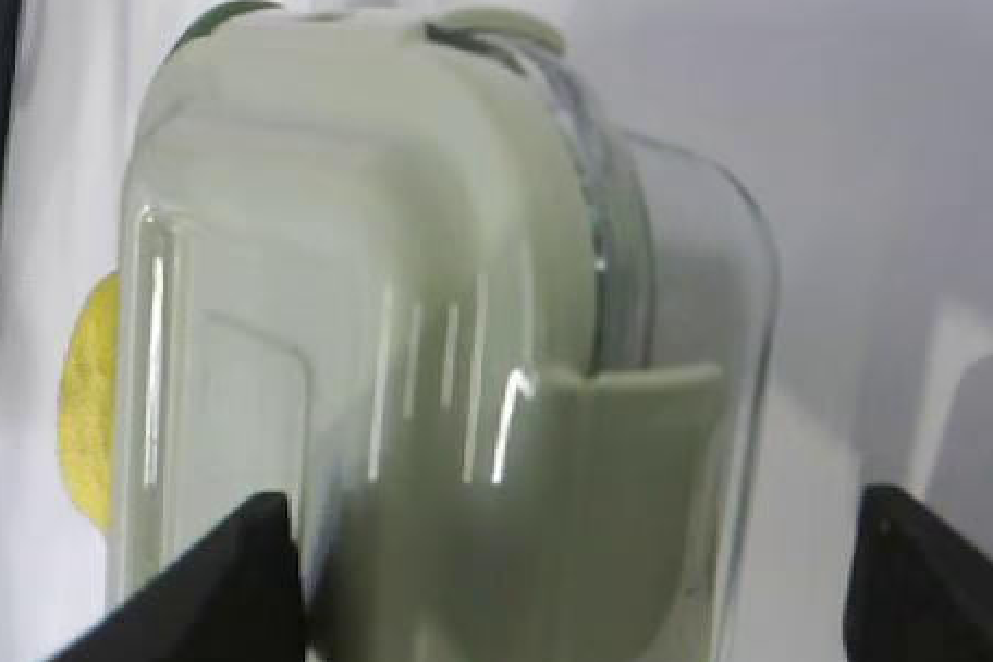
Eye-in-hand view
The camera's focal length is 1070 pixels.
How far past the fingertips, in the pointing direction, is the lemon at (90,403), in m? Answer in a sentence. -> The forward distance from the fingertips along the gripper's pointing direction to the lemon at (90,403) is 0.109 meters.
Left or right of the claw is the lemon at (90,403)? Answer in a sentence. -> The side of the gripper that the lemon at (90,403) is on is the left.
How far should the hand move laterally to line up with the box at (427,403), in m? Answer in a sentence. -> The left-right offset of the box at (427,403) with respect to the end effector is 0.014 meters to the left.
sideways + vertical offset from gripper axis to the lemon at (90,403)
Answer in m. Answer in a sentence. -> The in-plane displacement from the gripper axis to the lemon at (90,403) amounts to 0.102 meters to the left and 0.035 meters down.
